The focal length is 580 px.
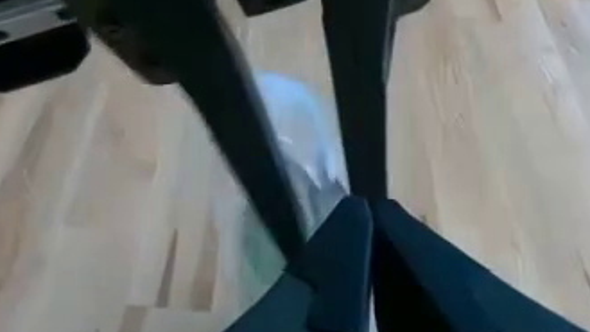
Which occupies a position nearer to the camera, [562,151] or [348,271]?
[348,271]

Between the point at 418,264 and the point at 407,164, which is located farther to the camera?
the point at 407,164

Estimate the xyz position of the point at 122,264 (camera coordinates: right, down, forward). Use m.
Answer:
(-0.090, 0.051, 0.312)

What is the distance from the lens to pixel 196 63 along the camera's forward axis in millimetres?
120

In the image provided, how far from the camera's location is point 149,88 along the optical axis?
0.390 meters

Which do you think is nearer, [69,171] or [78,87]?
[69,171]

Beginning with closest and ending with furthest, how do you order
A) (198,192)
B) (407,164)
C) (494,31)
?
(198,192) → (407,164) → (494,31)

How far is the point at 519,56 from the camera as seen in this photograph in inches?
18.41

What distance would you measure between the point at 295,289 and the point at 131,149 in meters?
0.303

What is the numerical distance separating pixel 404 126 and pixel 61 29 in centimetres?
28.0

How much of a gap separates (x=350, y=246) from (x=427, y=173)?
303 millimetres

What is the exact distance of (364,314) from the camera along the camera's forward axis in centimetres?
6.9

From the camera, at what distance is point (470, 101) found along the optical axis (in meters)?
0.426

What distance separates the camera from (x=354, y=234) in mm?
89

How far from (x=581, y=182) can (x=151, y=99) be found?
297 millimetres

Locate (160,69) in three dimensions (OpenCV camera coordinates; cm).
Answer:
(-3.0, -2.2, 12.9)

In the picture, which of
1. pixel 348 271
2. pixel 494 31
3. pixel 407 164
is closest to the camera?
pixel 348 271

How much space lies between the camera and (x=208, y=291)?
309 millimetres

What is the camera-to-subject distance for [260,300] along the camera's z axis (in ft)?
0.226

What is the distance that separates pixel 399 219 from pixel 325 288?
0.028 metres

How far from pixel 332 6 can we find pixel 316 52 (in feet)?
1.059

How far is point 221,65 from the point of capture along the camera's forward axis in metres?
0.120

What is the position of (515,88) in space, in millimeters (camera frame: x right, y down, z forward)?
(172, -60, 442)
